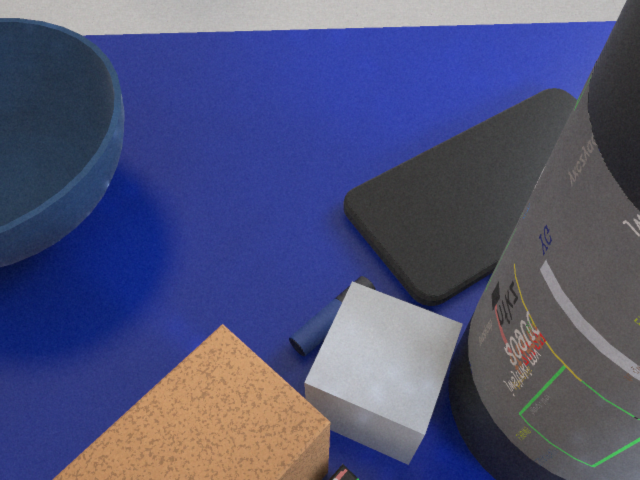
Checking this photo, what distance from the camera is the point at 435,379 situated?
0.666ft

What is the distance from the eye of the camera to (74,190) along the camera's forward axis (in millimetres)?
234

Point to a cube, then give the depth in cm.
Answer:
(381, 371), 20.4 cm

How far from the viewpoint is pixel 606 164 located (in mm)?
110

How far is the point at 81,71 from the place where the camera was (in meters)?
0.295

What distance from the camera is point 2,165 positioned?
30.7cm

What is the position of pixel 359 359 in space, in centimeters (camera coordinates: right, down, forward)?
(1.4, 4.2, 20.7)

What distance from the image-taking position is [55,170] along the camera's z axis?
0.305 meters

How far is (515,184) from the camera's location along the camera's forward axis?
29.5cm

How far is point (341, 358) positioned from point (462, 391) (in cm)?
5.1

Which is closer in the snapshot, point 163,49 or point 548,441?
point 548,441

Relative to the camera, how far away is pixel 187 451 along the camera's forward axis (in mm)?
165

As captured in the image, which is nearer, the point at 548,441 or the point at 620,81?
the point at 620,81

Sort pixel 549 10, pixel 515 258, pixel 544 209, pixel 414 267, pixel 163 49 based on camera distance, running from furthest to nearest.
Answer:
pixel 549 10 > pixel 163 49 > pixel 414 267 > pixel 515 258 > pixel 544 209

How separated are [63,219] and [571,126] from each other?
0.643 feet

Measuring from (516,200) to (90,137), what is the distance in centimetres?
21.9

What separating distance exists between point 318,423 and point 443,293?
11.1 centimetres

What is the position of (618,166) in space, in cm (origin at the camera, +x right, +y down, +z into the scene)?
(5.4, -1.3, 10.7)
